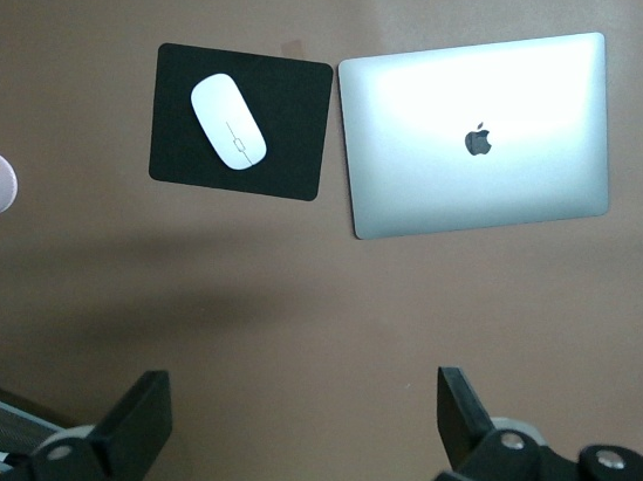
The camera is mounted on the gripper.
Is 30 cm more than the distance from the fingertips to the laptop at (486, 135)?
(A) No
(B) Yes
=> A
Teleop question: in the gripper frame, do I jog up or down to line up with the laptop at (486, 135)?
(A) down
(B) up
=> B
